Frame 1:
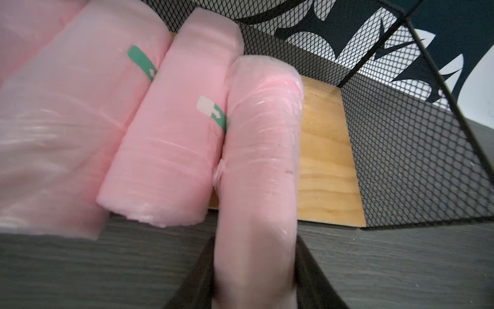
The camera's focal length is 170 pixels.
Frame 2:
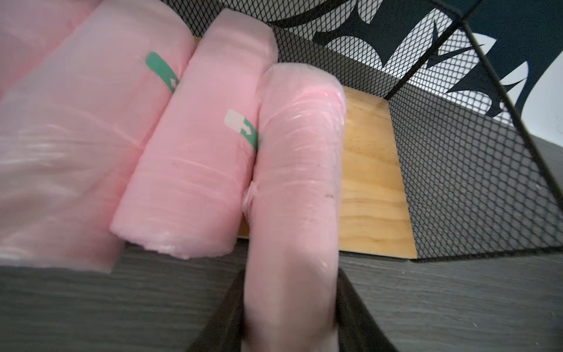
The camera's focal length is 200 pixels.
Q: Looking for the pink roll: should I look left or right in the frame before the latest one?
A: left
